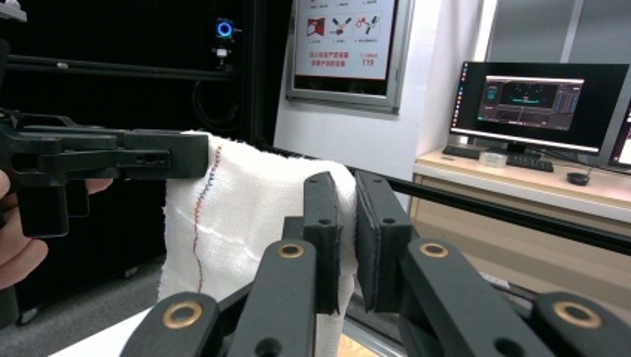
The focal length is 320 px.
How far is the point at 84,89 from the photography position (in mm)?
1108

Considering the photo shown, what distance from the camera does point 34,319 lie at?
1.358 meters

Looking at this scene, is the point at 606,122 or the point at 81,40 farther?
the point at 606,122

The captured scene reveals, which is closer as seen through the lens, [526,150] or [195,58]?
[195,58]

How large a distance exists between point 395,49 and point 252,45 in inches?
24.11

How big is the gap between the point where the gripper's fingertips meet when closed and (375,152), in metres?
1.395

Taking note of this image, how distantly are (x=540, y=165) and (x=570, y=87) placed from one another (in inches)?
14.10

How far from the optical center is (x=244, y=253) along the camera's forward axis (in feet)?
0.572

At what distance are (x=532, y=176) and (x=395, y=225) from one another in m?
1.392

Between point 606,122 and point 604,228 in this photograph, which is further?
point 606,122

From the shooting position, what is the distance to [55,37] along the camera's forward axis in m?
1.012

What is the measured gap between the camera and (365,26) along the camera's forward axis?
138.5cm

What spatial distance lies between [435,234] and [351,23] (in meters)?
1.004

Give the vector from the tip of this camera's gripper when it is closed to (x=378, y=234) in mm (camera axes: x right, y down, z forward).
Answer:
(6, 7, -36)

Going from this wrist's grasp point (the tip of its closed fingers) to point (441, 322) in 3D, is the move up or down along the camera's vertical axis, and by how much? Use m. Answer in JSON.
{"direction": "down", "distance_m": 0.017}

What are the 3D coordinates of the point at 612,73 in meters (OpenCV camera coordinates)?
(1.157, -0.407, 1.251)

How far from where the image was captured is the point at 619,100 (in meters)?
1.252

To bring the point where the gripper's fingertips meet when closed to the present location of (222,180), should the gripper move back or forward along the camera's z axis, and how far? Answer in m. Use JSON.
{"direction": "forward", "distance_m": 0.063}

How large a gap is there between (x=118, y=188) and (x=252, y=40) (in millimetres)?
897

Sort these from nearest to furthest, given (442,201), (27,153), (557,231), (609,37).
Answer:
(27,153), (557,231), (442,201), (609,37)

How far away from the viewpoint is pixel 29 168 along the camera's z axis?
0.453 feet

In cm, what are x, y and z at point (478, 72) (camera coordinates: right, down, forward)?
(78.5, -50.9, 154.3)

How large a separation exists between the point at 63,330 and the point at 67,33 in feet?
3.769

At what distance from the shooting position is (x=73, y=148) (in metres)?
0.144

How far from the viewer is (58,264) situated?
1358 mm

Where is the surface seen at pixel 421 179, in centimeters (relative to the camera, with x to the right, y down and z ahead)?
(46.0, 0.5, 139.0)

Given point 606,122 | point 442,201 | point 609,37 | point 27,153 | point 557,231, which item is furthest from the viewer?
point 609,37
